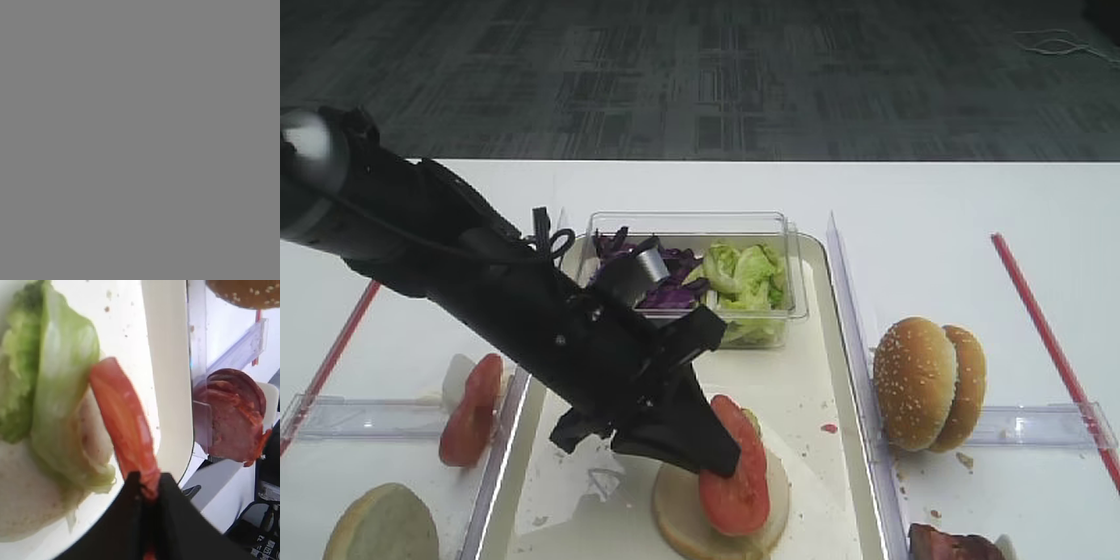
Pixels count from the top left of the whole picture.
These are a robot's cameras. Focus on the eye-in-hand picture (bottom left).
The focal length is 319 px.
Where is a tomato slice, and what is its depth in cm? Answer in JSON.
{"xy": [125, 427], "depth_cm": 10.8}
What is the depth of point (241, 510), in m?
0.457
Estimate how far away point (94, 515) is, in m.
0.204
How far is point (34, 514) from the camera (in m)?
0.143
